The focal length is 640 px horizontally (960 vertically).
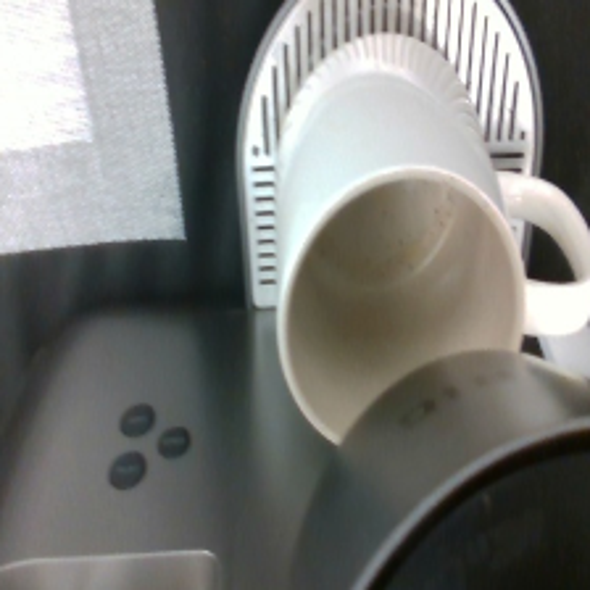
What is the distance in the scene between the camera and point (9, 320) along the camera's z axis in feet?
1.253

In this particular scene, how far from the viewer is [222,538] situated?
0.266 m

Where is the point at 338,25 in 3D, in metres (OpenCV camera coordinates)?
(0.015, -0.082, 0.293)

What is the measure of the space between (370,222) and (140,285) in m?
0.136

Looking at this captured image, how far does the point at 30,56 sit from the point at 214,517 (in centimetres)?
18.0

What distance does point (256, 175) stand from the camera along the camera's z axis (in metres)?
0.324

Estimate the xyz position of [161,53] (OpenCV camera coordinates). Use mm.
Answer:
(-71, -80, 323)

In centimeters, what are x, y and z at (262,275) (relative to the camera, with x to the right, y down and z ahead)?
(-2.3, -0.7, 34.8)

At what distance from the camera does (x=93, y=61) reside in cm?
32.5

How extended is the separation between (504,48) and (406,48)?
0.049 meters

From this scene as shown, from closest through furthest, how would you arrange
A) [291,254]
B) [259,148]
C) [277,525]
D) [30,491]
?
[291,254] < [277,525] < [30,491] < [259,148]

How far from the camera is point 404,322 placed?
0.317 meters

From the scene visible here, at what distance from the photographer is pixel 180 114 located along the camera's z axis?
33.4 cm

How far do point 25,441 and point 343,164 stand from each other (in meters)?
0.183

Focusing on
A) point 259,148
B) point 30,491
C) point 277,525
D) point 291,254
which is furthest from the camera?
point 259,148

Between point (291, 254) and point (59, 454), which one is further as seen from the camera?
point (59, 454)

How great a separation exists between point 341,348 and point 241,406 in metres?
0.052

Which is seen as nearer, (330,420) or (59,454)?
(330,420)

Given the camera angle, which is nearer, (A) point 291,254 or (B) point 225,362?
(A) point 291,254

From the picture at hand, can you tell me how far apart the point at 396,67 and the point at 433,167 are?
0.067m

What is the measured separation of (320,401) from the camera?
0.890ft

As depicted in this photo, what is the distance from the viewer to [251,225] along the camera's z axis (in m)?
0.337

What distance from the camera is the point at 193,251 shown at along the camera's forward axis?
363 millimetres
